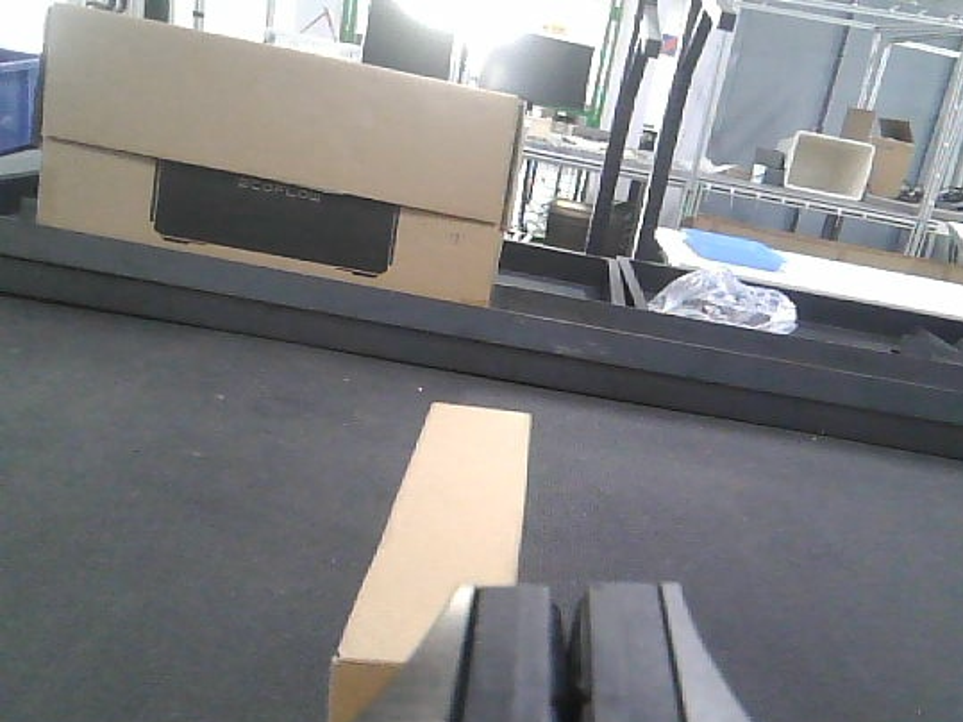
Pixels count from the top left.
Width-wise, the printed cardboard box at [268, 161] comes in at 21.9 cm.
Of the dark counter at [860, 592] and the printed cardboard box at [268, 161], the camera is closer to the dark counter.
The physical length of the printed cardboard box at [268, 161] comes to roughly 46.3 cm.
